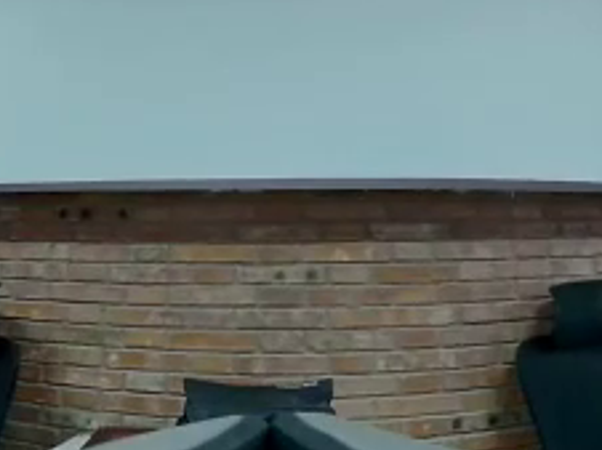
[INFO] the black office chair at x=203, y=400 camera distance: 751 millimetres
